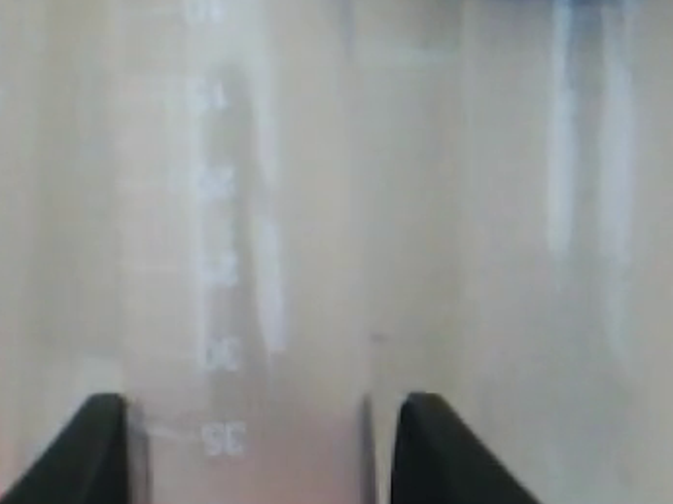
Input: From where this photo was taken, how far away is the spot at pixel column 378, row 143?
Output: roughly 134 mm
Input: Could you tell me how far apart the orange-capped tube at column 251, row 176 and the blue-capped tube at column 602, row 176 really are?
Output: roughly 48 mm
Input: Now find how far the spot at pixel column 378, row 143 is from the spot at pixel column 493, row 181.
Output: roughly 17 mm
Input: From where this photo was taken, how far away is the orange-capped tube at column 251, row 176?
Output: roughly 129 mm
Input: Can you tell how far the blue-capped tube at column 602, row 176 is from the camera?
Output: roughly 133 mm
